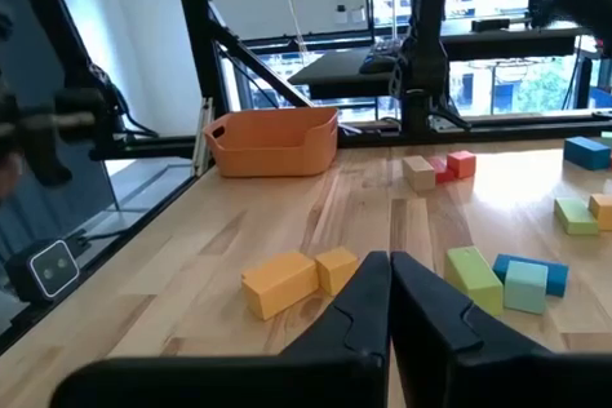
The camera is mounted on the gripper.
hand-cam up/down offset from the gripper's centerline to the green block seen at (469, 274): Down by 0.122 m.
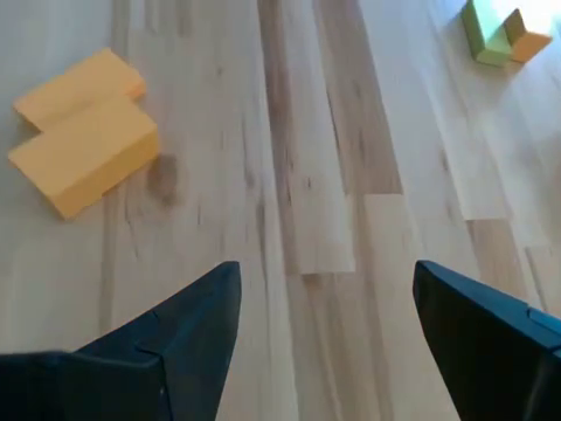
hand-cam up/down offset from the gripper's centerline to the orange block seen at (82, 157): Up by 0.017 m.
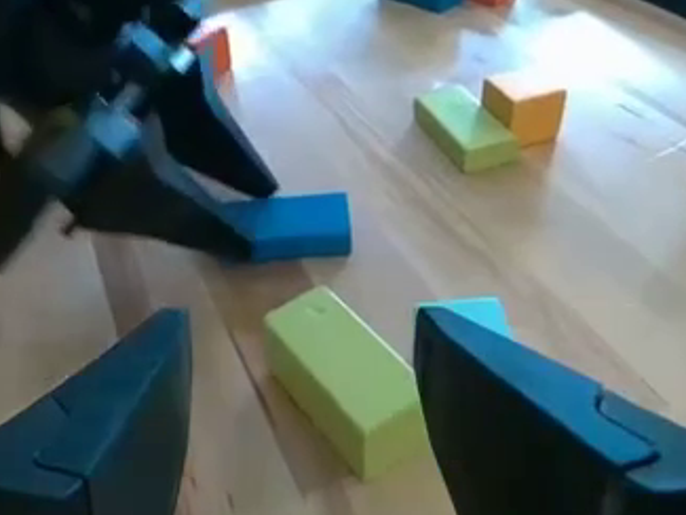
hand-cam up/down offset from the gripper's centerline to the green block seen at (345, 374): Down by 0.072 m.
